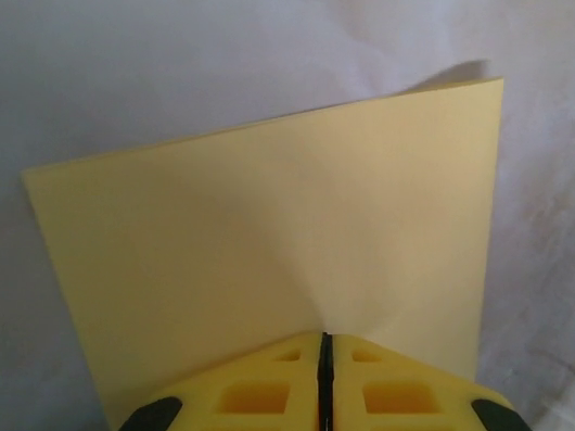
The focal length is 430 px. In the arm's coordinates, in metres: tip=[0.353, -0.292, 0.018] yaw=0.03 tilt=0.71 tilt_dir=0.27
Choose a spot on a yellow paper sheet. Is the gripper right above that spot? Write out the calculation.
Yellow paper sheet: pixel (337, 219)
Spot straight below the gripper: (321, 351)
Offset right in the image ~ 0.003 m
Offset up in the image ~ 0.031 m
Image right, in the arm's axes = (cos(yaw), sin(yaw)) = (cos(0.03), sin(0.03)) = (1.000, 0.030)
Image up, in the arm's axes = (-sin(yaw), cos(yaw)) = (-0.030, 1.000)
Move = offset right * image right + offset up * image up = 0.003 * (1.000, 0.030) + 0.031 * (-0.030, 1.000) = (0.002, 0.031) m
New position = tip + move = (0.353, -0.292) + (0.002, 0.031) = (0.355, -0.261) m
Length of the move = sqrt(0.002**2 + 0.031**2) = 0.031 m
Lined up (within 0.02 m)? 0.031 >= 0.02, so no
